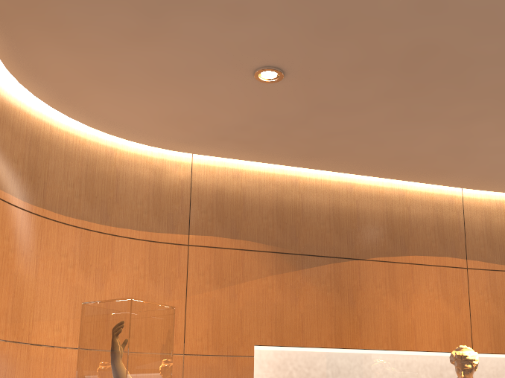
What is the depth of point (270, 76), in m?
3.910
